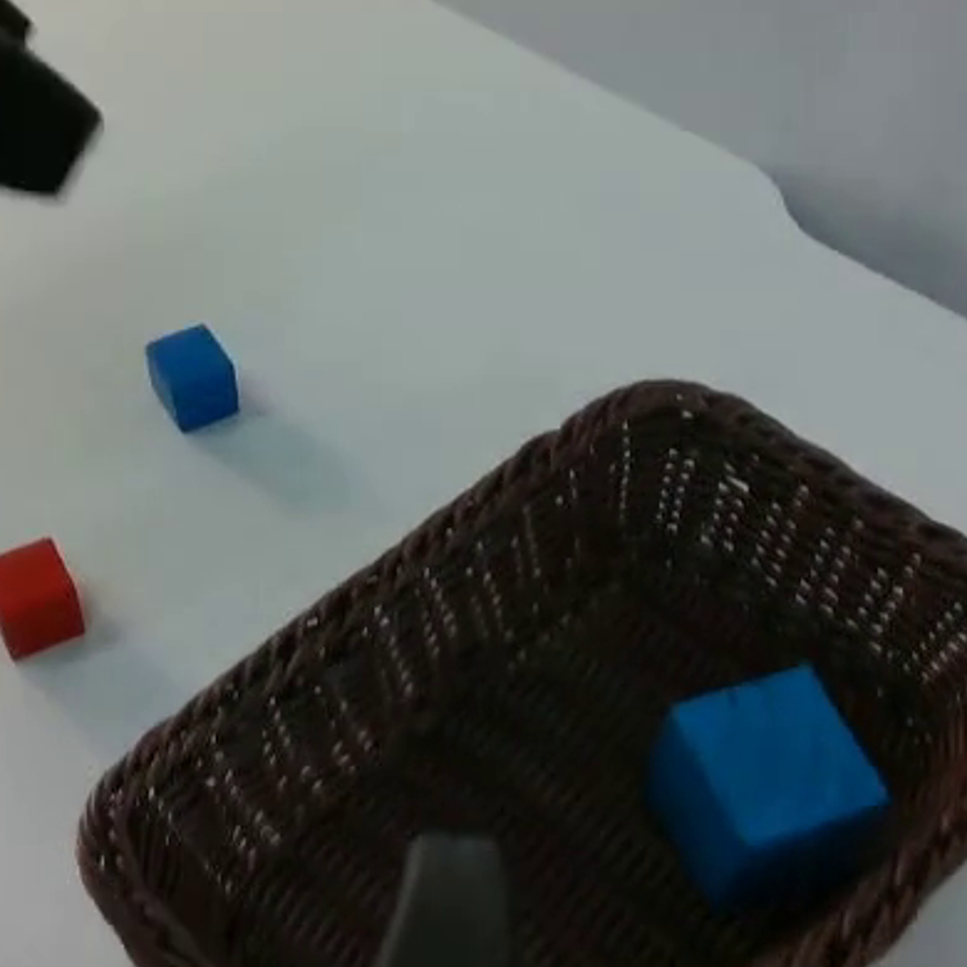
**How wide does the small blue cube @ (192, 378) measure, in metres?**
0.033 m

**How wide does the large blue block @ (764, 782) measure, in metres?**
0.069 m

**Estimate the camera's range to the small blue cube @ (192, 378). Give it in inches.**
24.4 in

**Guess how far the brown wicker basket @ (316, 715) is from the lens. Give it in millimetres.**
491 mm

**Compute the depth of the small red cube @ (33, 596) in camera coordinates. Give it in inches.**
21.4 in

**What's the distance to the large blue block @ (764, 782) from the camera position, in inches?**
17.8 in

